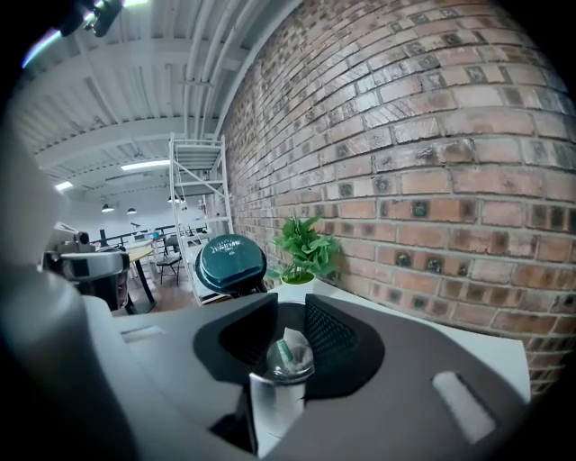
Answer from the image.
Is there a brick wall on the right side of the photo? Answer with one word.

Yes

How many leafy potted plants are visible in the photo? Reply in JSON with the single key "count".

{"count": 1}

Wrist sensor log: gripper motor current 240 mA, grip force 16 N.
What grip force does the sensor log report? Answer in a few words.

16 N

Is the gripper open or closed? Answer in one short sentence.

The gripper is closed around a small, shiny, clear-and-white item.

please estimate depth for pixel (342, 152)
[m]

0.366 meters

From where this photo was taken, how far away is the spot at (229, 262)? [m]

0.154 meters

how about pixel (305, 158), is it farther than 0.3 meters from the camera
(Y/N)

Y

